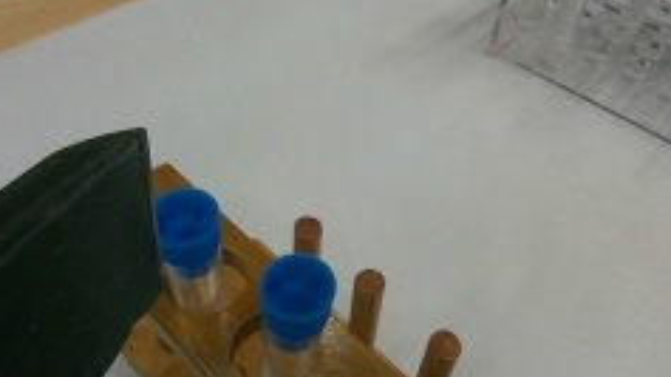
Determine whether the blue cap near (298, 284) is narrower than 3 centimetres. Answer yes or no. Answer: yes
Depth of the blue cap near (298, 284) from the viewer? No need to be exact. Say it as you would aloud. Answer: thirteen centimetres
